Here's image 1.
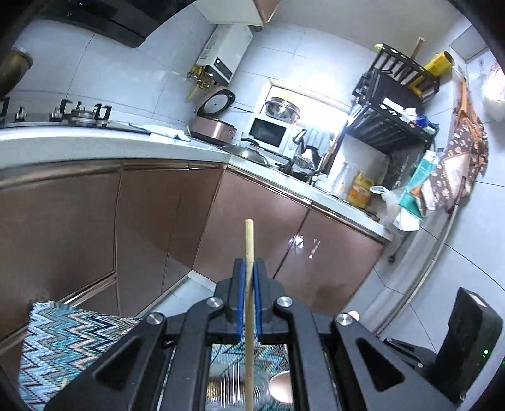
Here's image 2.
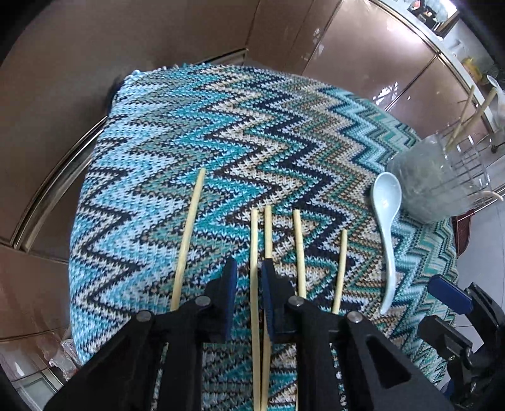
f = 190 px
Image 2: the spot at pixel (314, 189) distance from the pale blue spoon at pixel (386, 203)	8.9 centimeters.
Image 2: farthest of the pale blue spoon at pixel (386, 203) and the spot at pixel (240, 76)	The spot at pixel (240, 76).
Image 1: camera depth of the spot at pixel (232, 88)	133.9 centimeters.
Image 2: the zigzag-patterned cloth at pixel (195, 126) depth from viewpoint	16.2 centimeters.
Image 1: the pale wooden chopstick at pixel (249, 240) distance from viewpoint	13.9 centimeters.
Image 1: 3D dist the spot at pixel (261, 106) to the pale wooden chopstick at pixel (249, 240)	149.6 centimeters.
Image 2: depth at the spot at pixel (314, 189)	16.8 centimeters.
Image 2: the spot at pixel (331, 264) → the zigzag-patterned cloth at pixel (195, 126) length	17.1 centimeters.
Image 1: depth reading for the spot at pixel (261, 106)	136.0 centimeters.
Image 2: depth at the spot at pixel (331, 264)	14.9 centimeters.
